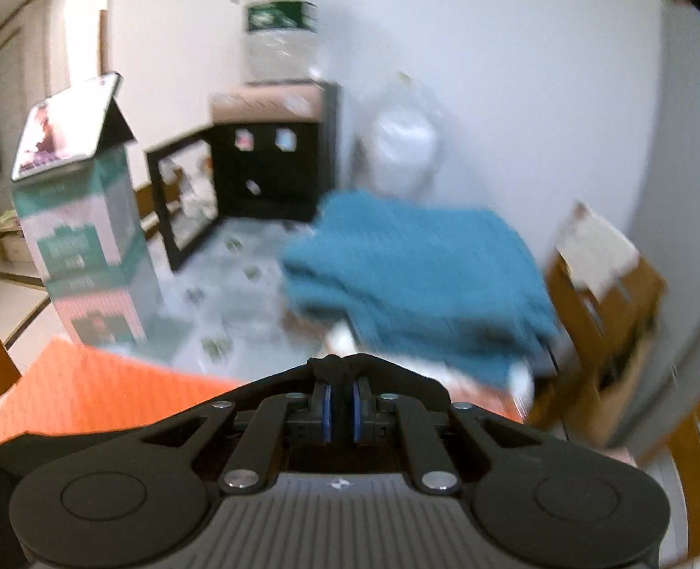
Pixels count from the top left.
Operator: What's the distance from my viewpoint to the point at column 306, row 353, in inches? A rough figure will do. Answer in JSON.
Robot: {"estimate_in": 19}
Operator: Which is closest to the camera between the cardboard box at pixel column 267, row 105 and the folded teal blanket at pixel column 422, row 282? Answer in JSON.
Robot: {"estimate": "folded teal blanket"}
Operator: how much behind the orange cloth at pixel column 91, row 391 is the black cabinet at pixel column 268, row 173
In inches, please. A rough figure will do. Answer in JSON.
Robot: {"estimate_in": 16}
Operator: How long would a straight line from the orange cloth at pixel column 91, row 391 to the black cabinet at pixel column 268, row 173 be, in inches? A rough figure will do. Answer in JSON.
Robot: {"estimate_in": 25}
Operator: Estimate the distance from the camera to the point at column 130, row 87. In inches, please. A rough figure will do. Answer in JSON.
Robot: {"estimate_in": 33}
Operator: Compared to the point at column 414, row 525, how much farther from the lens is the point at column 525, row 302, in inches? A rough figure will do. Answer in JSON.
Robot: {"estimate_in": 11}
Operator: Depth to the point at column 354, row 142, please. In inches, please. A rough figure will do. Answer in JSON.
Robot: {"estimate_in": 34}
